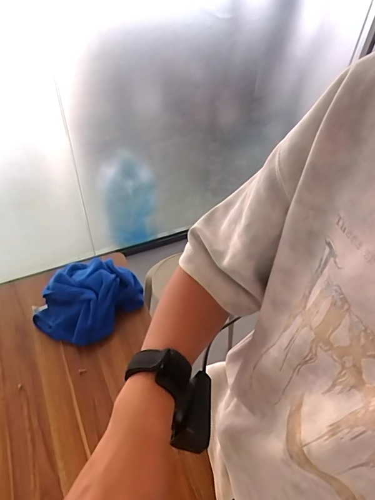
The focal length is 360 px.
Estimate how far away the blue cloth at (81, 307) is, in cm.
73.0
